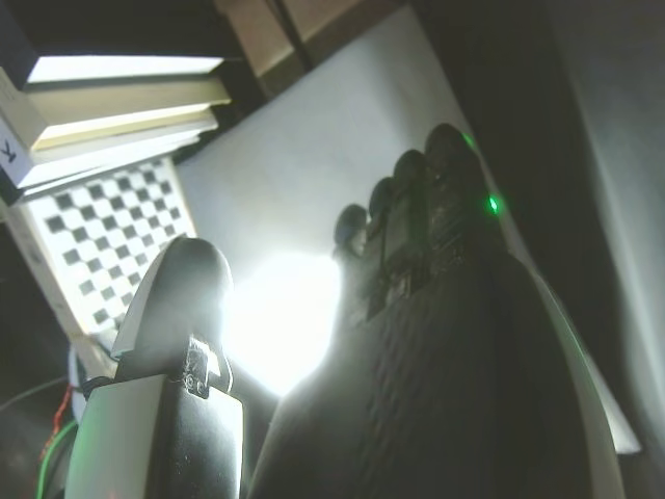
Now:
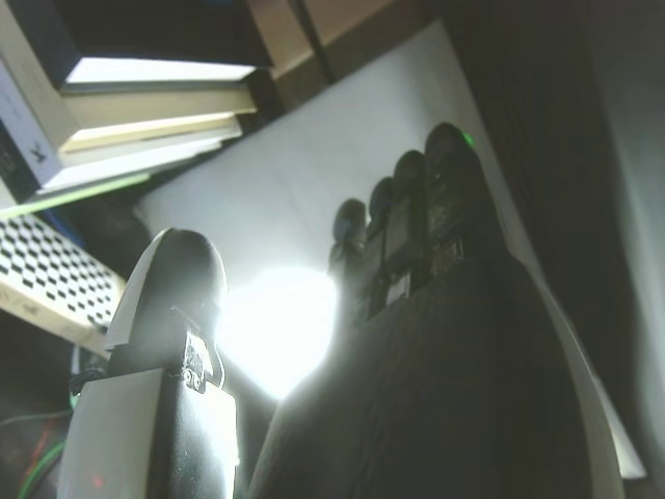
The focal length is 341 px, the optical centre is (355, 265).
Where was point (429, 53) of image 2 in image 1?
[401, 38]
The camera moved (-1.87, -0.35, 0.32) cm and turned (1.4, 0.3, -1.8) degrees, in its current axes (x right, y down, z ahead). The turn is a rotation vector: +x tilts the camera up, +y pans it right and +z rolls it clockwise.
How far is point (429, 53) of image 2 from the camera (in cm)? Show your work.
In image 1: (401, 38)
Lens distortion: small
With the camera's turn undone = (401, 38) rotated by (-1.4, -0.3, 1.8) degrees = (405, 51)
Disparity in x = 405 − 429 = -24 px
Pixels from centre = 405 − 355 = 50 px
Depth = (focal length × move right − pixels from centre × move ahead) ÷ disparity = (341 × (-1.87) − 50 × 0.32) ÷ (-24) = (-637.67 − 16) ÷ (-24) = -653.67 ÷ (-24) = 27.2 cm
